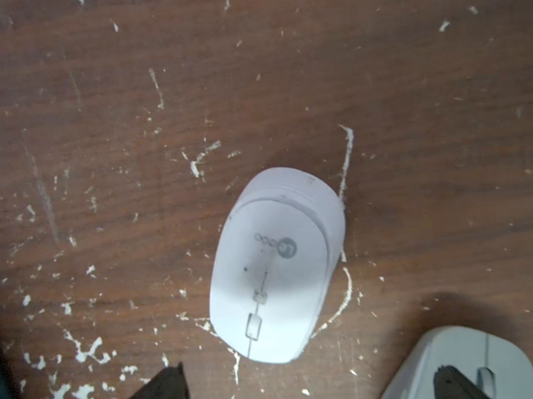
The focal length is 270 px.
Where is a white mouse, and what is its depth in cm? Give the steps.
Position in the image: (280, 243)
Edges: (242, 355), (305, 172)
Span in pixels = √((305 - 242)² + (355 - 172)²) = 194 px
Physical span ≈ 9.3 cm
Depth = focal length × physical span / span in pixels = 270 × 9.3 / 194 = 12.9 cm
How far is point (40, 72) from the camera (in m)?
0.161
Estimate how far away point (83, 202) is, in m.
0.166
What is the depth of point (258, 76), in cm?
14.5
